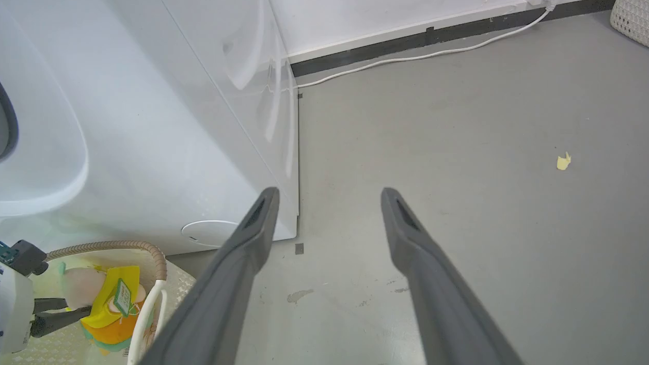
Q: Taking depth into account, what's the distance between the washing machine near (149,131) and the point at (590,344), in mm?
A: 577 mm
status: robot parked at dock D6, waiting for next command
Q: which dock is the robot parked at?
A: it's parked at dock D6.
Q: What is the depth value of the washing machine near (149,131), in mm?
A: 220 mm
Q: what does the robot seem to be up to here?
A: maybe picking up floor litter
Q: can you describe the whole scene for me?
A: a two-fingered gripper is held open over a plain grey floor, with a big white appliance on the left and a white cable running along the wall. a small pale yellow scrap lies on the floor to the right. in the bottom left there's a light-coloured basket with a yellow packet and some other things in it.
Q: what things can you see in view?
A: there's a white appliance, a white cable, a small yellow scrap on the floor, a basket with a yellow packet in it, part of another basket and two dark gripper fingers.
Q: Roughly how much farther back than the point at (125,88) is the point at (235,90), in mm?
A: 110 mm
